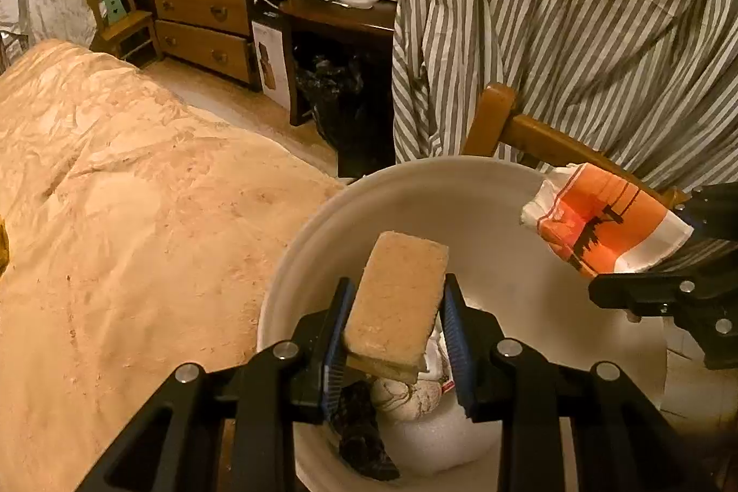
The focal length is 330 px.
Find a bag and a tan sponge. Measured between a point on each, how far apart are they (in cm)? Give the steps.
Bag: at (606, 229), depth ≈ 15.1 cm
Tan sponge: at (398, 296), depth ≈ 9.9 cm
Difference in the image plane ≈ 11.1 cm
Depth difference = 15.1 − 9.9 = 5.2 cm
Total distance = √(difference in the image plane² + depth difference²) = √(11.1² + 5.2²) = 12.3 cm
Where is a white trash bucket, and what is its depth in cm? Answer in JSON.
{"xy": [341, 207], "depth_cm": 18.9}
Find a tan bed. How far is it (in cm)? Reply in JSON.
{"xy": [125, 202], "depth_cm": 20.1}
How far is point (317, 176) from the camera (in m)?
0.256
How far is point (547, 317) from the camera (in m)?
0.268
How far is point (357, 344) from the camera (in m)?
0.088
